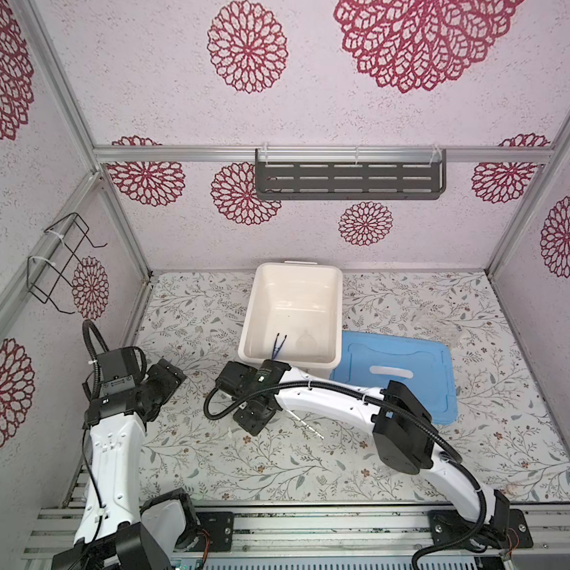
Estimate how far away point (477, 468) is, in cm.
84.0
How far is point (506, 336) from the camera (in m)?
1.084
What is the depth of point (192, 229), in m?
1.149
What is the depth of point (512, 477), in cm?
83.0
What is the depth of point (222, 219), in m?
1.122
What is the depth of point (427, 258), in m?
1.267
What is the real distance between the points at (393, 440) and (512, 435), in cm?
54.7
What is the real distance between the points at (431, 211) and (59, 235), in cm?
98.4
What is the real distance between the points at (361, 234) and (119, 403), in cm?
86.6
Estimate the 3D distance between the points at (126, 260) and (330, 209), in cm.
67.7
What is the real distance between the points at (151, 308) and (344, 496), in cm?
78.4
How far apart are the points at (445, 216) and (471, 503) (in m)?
0.809
